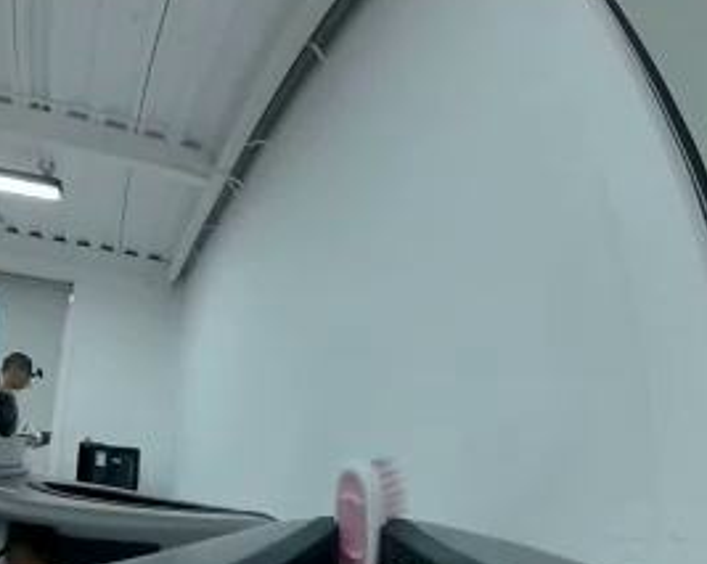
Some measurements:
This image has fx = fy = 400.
Could you check which is nearer to the camera, the spot at pixel (279, 493) or the spot at pixel (234, 205)? Answer: The spot at pixel (279, 493)
Give me the range from the camera to the spot at pixel (210, 305). Answer: 2.67 m
Between the spot at pixel (530, 279) and the spot at pixel (162, 282), which is nearer the lens? Answer: The spot at pixel (530, 279)
Find which of the spot at pixel (17, 226) and the spot at pixel (387, 9) lies farther from the camera. Answer: The spot at pixel (17, 226)
